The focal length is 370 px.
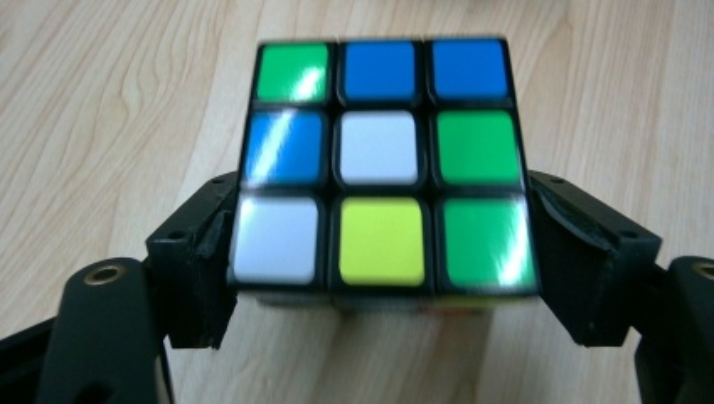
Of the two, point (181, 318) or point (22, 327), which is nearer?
point (181, 318)

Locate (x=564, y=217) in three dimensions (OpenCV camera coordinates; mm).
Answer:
(42, 3, 74)

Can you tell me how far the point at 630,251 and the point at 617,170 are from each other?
79 millimetres

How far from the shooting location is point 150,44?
0.158m

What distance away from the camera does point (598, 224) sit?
0.223 ft

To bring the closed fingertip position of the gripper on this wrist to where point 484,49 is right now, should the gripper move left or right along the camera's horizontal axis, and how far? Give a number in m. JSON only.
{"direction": "right", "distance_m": 0.019}

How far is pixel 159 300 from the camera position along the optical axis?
0.070 m

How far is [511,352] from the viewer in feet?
0.356

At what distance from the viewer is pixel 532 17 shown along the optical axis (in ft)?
0.496

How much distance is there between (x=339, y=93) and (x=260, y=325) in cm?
7.8

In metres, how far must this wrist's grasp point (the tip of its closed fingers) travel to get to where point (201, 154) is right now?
0.077

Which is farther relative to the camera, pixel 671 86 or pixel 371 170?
pixel 671 86

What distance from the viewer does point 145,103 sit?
0.148 meters

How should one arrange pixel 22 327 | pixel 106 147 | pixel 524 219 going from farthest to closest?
pixel 106 147, pixel 22 327, pixel 524 219

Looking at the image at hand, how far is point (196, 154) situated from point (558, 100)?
0.454 feet

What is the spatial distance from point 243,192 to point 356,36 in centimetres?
10.7

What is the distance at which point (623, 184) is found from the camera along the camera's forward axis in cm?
12.4

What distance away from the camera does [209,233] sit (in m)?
0.074

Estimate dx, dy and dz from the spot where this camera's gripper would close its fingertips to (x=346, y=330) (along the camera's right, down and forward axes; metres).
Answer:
(-0.013, 0.038, 0.002)

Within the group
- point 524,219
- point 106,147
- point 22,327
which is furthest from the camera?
point 106,147

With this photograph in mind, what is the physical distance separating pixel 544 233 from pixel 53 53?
0.206 m

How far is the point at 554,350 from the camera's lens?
0.108m

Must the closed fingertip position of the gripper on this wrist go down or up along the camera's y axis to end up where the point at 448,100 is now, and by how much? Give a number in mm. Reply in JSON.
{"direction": "up", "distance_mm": 25}

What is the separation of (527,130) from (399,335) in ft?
0.283

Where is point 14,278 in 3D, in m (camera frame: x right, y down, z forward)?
(-0.119, 0.026, 0.126)

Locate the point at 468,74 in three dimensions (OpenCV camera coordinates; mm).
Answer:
(26, -29, 83)
